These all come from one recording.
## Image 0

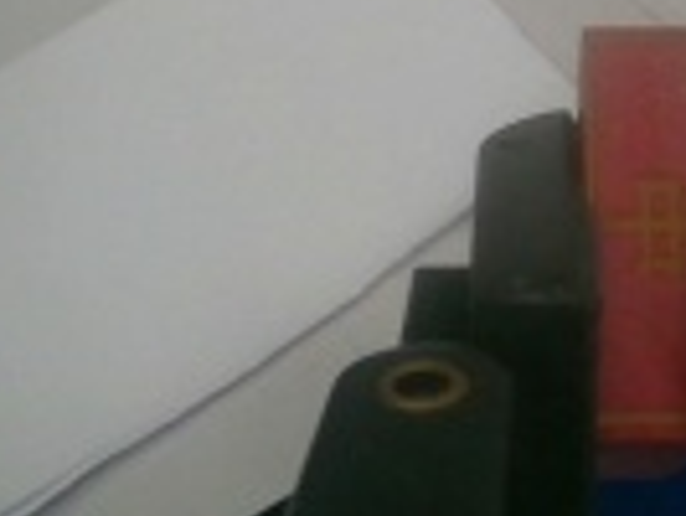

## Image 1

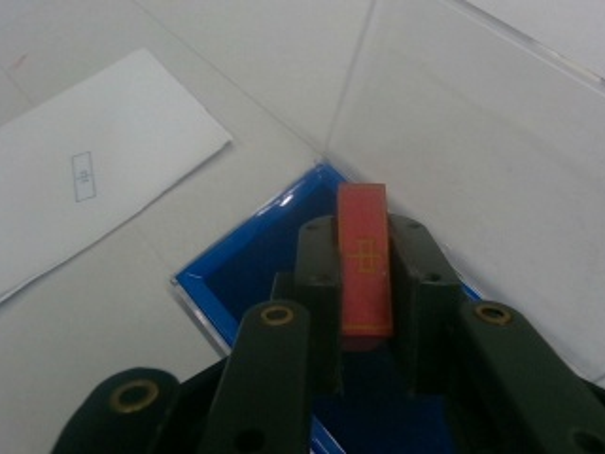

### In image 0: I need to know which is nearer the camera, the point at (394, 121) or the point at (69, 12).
the point at (394, 121)

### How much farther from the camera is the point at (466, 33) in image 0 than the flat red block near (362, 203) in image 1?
0.140 m

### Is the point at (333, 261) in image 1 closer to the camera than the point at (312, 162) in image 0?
yes

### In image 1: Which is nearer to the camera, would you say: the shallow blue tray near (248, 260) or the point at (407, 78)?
the shallow blue tray near (248, 260)

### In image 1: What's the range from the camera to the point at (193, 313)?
0.177 m

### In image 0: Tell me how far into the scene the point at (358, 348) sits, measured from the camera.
0.211 m

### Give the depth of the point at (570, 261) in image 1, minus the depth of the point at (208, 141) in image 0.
-0.069 m

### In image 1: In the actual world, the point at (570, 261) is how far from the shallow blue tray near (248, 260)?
0.139 m

